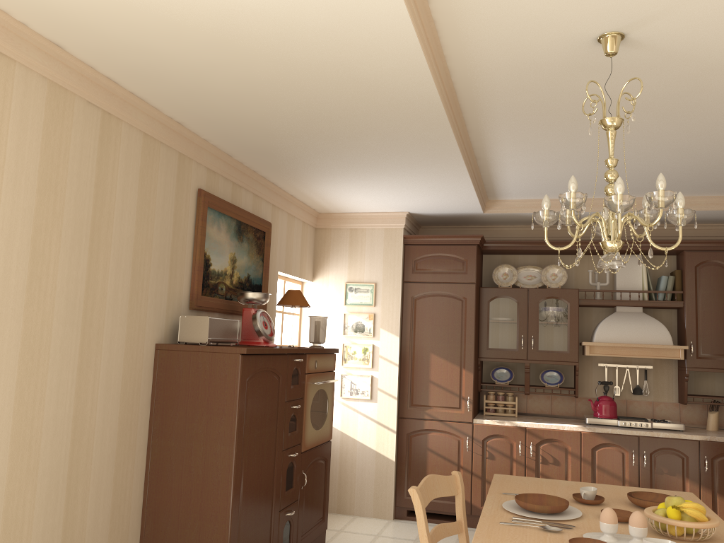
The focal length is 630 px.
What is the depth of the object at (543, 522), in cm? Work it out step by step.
Endpoints: (512, 518), (573, 528)
Actual size ≈ 22.5 cm
Apparent size = √((573 − 512)² + (528 − 518)²) = 62 px
Depth = focal length × actual size / apparent size = 630 × 22.5 / 62 = 228.6 cm
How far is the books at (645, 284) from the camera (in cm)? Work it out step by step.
Endpoints: (644, 264), (645, 300)
Actual size ≈ 30.0 cm
Apparent size = √((645 − 644)² + (300 − 264)²) = 36 px
Depth = focal length × actual size / apparent size = 630 × 30.0 / 36 = 525.0 cm
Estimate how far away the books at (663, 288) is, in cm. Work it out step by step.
Endpoints: (663, 275), (658, 300)
Actual size ≈ 21.0 cm
Apparent size = √((663 − 658)² + (300 − 275)²) = 25 px
Depth = focal length × actual size / apparent size = 630 × 21.0 / 25 = 529.2 cm
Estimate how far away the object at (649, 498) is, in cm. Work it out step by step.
Endpoints: (627, 494), (666, 497)
Actual size ≈ 15.9 cm
Apparent size = √((666 − 627)² + (497 − 494)²) = 39 px
Depth = focal length × actual size / apparent size = 630 × 15.9 / 39 = 256.8 cm
